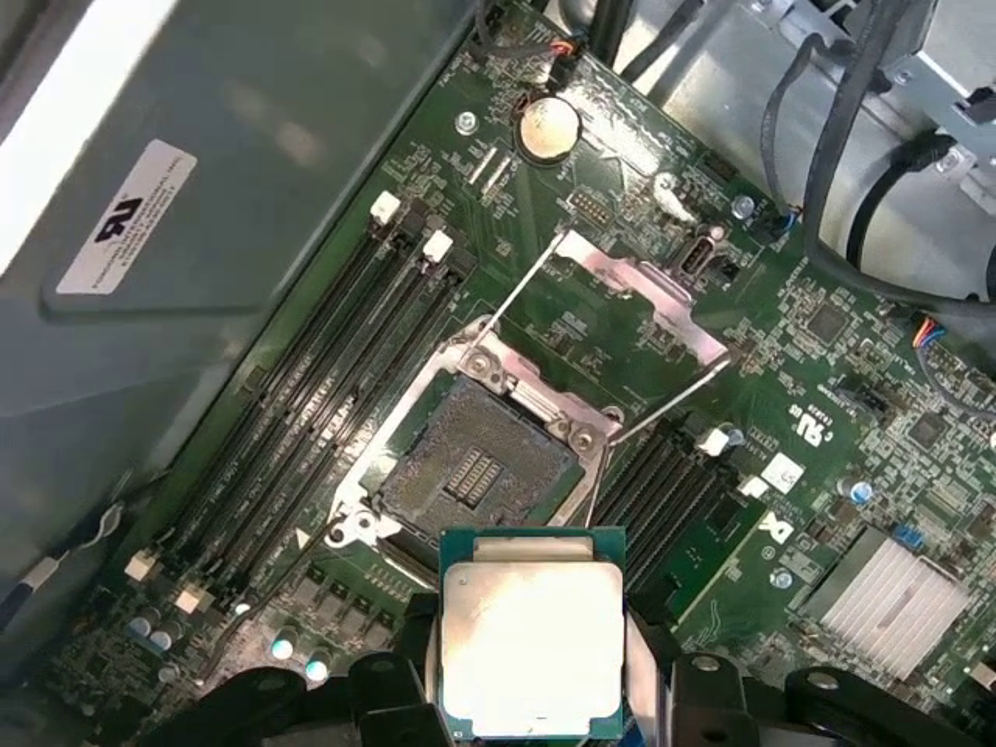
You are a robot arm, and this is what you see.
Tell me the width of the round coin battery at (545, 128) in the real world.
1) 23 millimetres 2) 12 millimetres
1
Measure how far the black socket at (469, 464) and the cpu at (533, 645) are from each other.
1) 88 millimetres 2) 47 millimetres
1
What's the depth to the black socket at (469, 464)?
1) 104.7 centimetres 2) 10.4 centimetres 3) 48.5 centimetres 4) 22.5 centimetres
4
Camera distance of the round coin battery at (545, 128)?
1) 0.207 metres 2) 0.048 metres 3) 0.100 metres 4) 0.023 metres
1
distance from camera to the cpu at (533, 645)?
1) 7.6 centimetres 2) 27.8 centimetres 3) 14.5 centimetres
3
